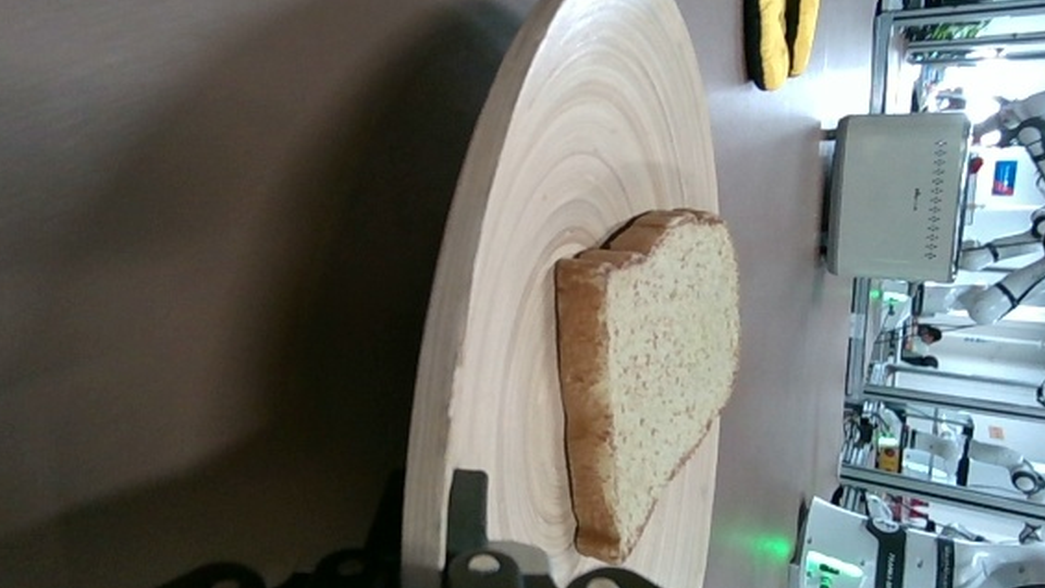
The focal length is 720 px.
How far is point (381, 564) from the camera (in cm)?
11.9
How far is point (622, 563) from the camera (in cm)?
24.9
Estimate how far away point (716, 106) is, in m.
0.505
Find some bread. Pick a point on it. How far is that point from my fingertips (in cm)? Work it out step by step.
Where the fingertips would meet: pixel (434, 539), depth ≈ 16.4 cm
Bread: pixel (648, 317), depth ≈ 25.3 cm
Forward = object depth - fingertip depth = 25.3 - 16.4 = 8.9 cm
Right of the fingertips ≈ 7.0 cm
Down from the fingertips ≈ -4.5 cm
Straight-line distance = sqrt(forward^2 + right^2 + down^2) = sqrt(8.9^2 + 7.0^2 + (-4.5)^2) = 12.2 cm
